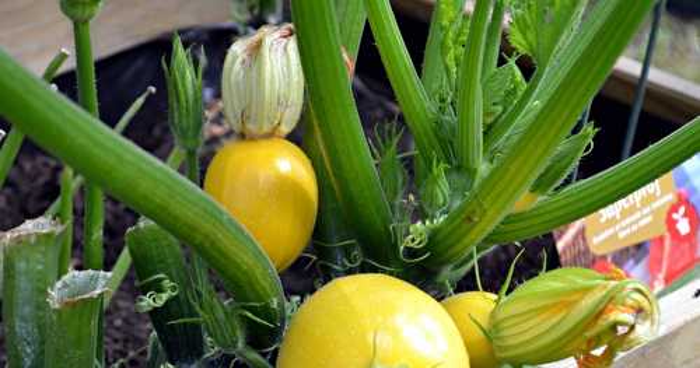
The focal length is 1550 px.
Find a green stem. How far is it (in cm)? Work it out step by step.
Pixel: (93, 108)
Edge pixels: (81, 21), (95, 267)
Span in pixels = sqrt((95 - 81)**2 + (267 - 21)**2) = 246 px
Actual span ~ 13.6 cm
Depth = focal length * actual span / span in pixels = 1550 * 13.6 / 246 = 85.7 cm
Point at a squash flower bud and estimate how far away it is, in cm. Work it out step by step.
Pixel: (185, 97)
Edge pixels: (175, 34), (189, 150)
Span in pixels = sqrt((189 - 175)**2 + (150 - 34)**2) = 117 px
Actual span ~ 6.3 cm
Depth = focal length * actual span / span in pixels = 1550 * 6.3 / 117 = 83.5 cm
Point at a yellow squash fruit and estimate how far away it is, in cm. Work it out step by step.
Pixel: (268, 193)
Edge pixels: (233, 142), (303, 249)
Span in pixels = sqrt((303 - 233)**2 + (249 - 142)**2) = 128 px
Actual span ~ 6.8 cm
Depth = focal length * actual span / span in pixels = 1550 * 6.8 / 128 = 82.3 cm
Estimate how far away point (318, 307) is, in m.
0.744
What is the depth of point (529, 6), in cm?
76.9
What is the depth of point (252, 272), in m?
0.746
